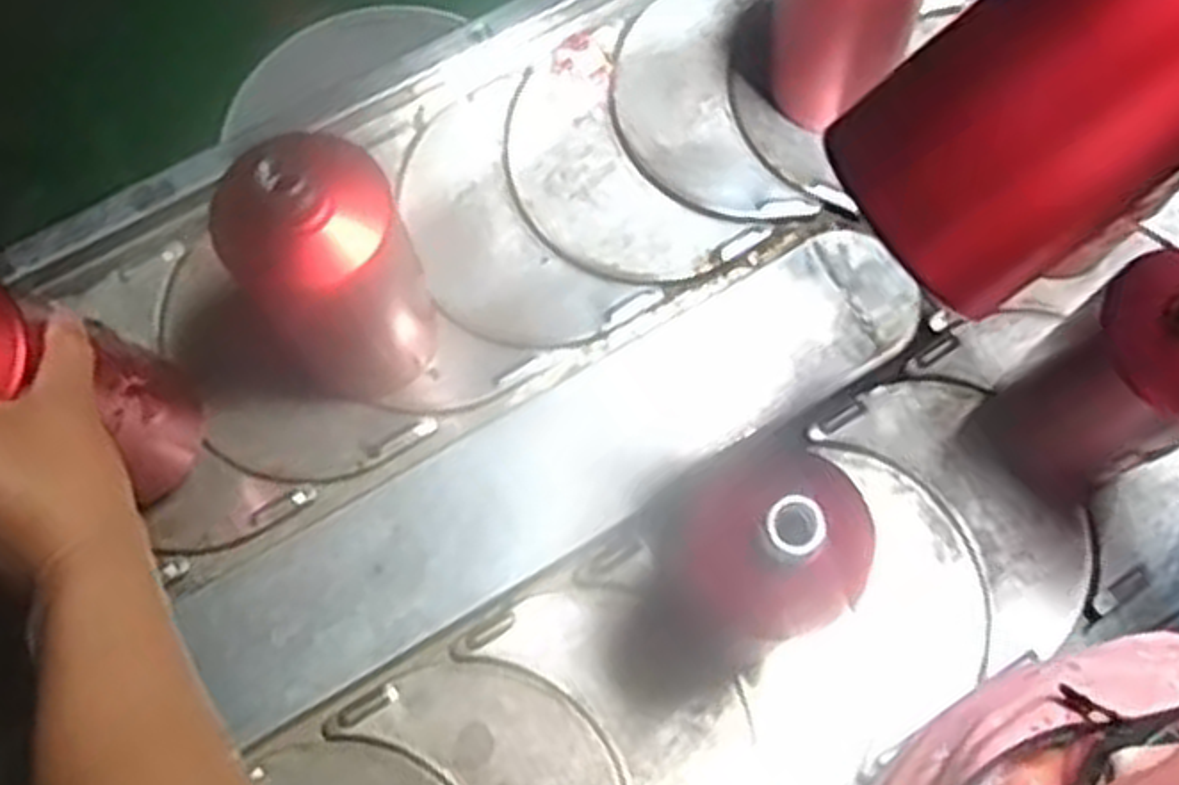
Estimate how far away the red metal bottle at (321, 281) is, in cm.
67.3
